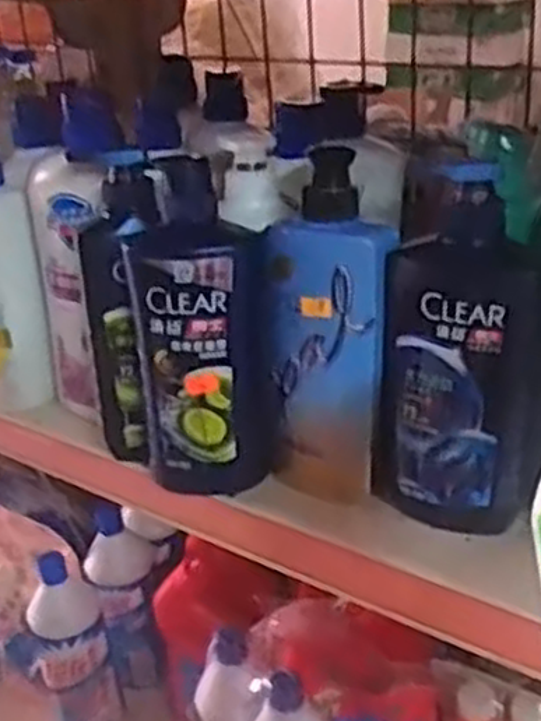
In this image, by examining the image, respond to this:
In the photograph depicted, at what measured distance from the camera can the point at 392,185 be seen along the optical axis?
77.2cm

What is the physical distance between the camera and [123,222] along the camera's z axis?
0.659 m

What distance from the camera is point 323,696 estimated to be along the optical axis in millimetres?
841

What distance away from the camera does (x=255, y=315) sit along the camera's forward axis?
24.33 inches

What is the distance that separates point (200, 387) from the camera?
63.5 centimetres

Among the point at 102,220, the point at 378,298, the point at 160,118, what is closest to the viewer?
the point at 378,298

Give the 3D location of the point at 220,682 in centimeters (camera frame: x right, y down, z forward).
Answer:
(-4.2, 26.9, 78.7)

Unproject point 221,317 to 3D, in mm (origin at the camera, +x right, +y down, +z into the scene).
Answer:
(-31, -27, 621)

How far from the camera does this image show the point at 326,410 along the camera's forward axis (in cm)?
63.5

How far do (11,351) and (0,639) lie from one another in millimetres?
463

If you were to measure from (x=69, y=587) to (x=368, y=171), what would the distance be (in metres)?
0.508

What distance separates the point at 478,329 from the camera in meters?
0.559

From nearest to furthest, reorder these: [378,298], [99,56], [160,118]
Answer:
[378,298] < [160,118] < [99,56]

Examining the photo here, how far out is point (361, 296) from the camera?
0.596 meters

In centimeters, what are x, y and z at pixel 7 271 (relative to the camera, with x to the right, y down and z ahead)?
(-20.7, -6.9, 76.4)

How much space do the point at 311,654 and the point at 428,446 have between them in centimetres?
32.2

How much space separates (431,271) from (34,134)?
0.388m

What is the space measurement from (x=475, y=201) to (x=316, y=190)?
0.097 m

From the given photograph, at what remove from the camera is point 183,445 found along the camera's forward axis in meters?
0.657

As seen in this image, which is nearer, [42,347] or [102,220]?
[102,220]

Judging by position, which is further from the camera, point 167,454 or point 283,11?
point 283,11

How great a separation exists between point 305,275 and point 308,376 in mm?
69
